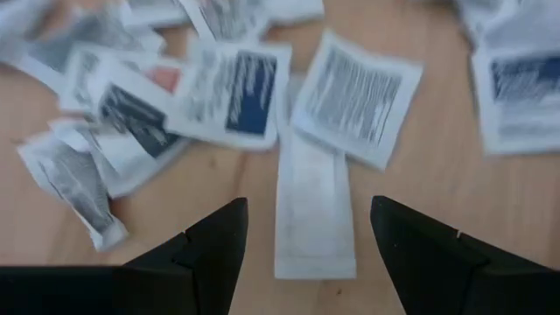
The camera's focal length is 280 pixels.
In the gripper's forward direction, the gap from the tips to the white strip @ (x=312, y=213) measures 1.6 centimeters.
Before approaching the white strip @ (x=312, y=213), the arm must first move 0.3 centimeters right and 1.3 centimeters down.
